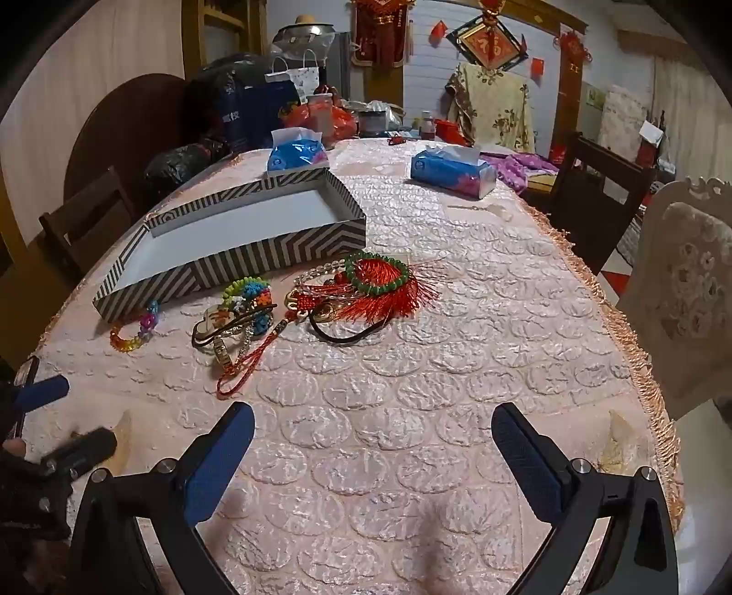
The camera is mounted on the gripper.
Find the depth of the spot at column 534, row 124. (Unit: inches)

Approx. 82 inches.

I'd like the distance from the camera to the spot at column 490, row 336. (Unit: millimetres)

Approx. 209 millimetres.

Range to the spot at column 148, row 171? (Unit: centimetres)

Approx. 64 centimetres.

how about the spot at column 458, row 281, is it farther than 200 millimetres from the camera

Yes.

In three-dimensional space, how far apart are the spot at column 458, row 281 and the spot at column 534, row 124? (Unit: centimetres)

Approx. 330 centimetres.

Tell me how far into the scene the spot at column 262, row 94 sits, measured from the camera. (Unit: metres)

Approx. 0.65 metres.

